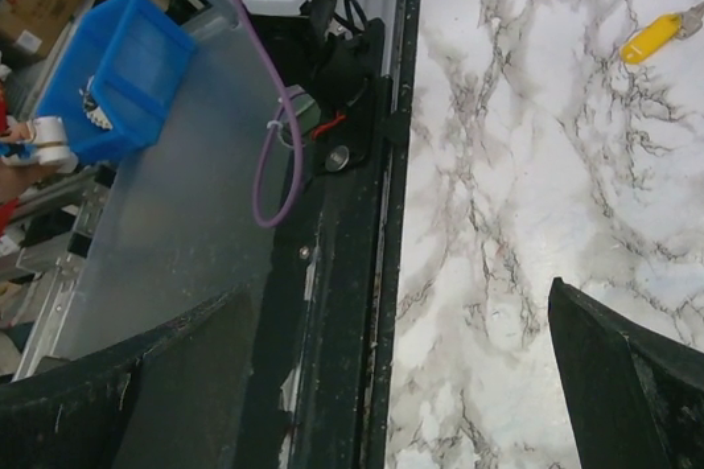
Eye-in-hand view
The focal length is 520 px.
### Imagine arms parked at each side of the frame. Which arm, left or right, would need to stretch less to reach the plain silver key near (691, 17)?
right

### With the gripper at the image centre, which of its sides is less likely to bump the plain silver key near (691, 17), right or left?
left

